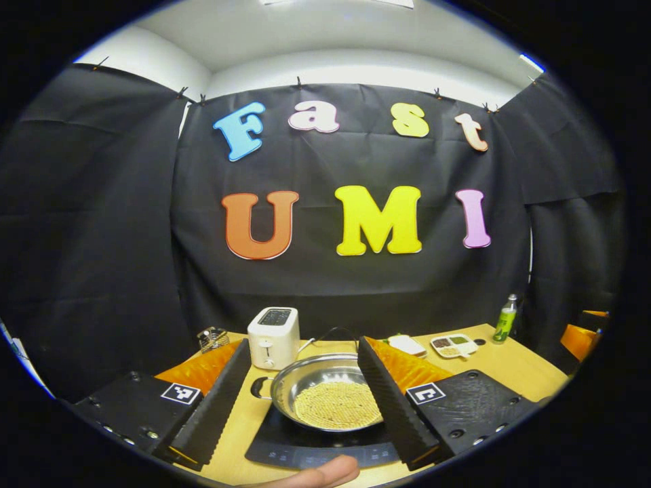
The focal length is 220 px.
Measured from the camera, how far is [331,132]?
80.9 centimetres

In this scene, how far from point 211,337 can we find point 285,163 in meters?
0.764

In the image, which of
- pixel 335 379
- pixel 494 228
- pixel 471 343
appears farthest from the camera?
pixel 494 228

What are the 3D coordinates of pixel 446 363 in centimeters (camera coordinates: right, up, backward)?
(36.7, -39.4, -47.3)

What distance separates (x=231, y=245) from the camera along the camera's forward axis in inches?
31.78

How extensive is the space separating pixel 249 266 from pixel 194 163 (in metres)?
0.601

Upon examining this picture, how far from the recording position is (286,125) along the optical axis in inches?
31.77

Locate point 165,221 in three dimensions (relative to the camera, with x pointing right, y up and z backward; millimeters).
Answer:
(-652, 107, -708)

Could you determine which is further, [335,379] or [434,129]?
[434,129]

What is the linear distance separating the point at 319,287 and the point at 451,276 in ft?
1.822

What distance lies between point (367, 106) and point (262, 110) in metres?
0.487

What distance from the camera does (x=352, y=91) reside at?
805 mm

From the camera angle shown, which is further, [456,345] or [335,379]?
[456,345]

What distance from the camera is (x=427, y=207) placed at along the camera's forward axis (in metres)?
0.811

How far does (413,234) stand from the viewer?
2.676 ft

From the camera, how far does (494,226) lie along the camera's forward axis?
2.526ft

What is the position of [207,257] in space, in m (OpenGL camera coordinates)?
(-0.487, -0.061, -0.800)

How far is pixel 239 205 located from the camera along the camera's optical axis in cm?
80.9

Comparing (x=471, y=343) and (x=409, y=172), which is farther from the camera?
(x=409, y=172)

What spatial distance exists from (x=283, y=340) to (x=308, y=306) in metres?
0.293

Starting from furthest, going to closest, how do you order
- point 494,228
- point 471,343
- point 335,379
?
1. point 494,228
2. point 471,343
3. point 335,379

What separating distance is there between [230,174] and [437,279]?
0.990 m

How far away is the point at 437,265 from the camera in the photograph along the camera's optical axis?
31.41 inches
